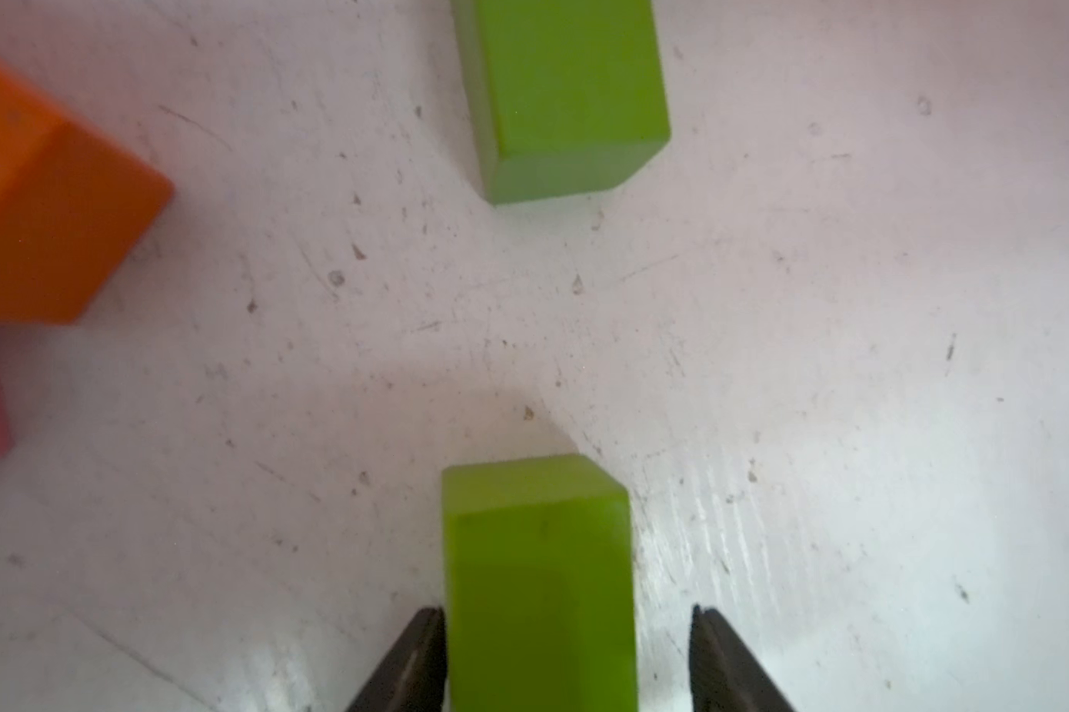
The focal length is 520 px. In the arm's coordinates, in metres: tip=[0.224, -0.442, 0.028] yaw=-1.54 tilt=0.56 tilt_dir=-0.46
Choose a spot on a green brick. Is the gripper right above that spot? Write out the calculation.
Green brick: pixel (537, 535)
Spot straight below the gripper: (563, 638)
Gap right in the picture ≈ -0.008 m
Gap up in the picture ≈ 0.022 m
Picture right, in the arm's axes = (cos(yaw), sin(yaw)) = (cos(-1.54), sin(-1.54)) = (0.031, -1.000)
Picture up, in the arm's axes = (-sin(yaw), cos(yaw)) = (1.000, 0.031)
Move = gap right × picture right + gap up × picture up = -0.008 × (0.031, -1.000) + 0.022 × (1.000, 0.031) = (0.022, 0.009) m
Target = tip + move = (0.224, -0.442) + (0.022, 0.009) = (0.246, -0.433) m
Distance to move = √(0.022² + 0.009²) = 0.024 m
Lined up (within 0.02 m)? 0.024 ≥ 0.02, so no
